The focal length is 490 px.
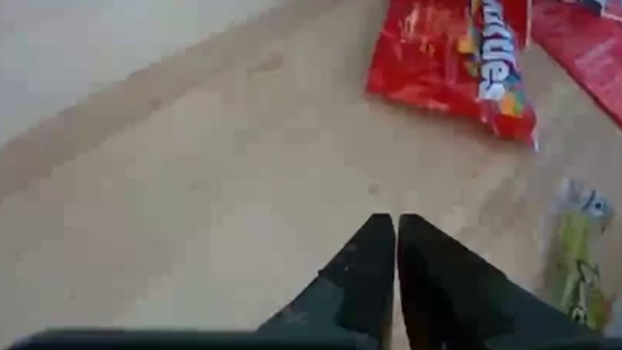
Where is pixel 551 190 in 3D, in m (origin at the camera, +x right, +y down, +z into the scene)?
(0.101, 0.007, 0.202)

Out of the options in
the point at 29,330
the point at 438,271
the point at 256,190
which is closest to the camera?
the point at 438,271

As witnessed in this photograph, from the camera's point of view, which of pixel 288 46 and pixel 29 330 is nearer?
pixel 29 330

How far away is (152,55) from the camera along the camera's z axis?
0.574 ft

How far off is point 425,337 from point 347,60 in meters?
0.142

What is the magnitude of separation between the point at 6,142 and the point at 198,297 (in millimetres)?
72

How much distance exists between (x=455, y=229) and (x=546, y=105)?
3.46 inches

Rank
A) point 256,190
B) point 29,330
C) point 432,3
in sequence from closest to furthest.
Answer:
point 29,330
point 256,190
point 432,3

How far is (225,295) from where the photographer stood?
0.478 ft

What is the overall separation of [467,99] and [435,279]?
5.20 inches

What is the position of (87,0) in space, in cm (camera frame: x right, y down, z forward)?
(-8.0, -6.3, 17.7)

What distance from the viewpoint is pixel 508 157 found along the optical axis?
0.202m

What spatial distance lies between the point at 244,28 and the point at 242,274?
9.7cm

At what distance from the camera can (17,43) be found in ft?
0.532

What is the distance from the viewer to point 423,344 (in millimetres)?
80

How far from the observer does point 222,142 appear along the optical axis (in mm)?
168

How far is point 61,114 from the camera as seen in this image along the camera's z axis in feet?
0.510

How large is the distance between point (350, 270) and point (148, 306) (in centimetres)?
8.4

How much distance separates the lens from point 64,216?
142mm

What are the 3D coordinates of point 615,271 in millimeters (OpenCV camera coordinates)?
(118, 37, 186)

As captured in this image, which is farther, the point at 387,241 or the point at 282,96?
the point at 282,96

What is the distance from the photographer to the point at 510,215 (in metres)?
0.190

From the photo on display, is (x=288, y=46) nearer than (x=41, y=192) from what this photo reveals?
No
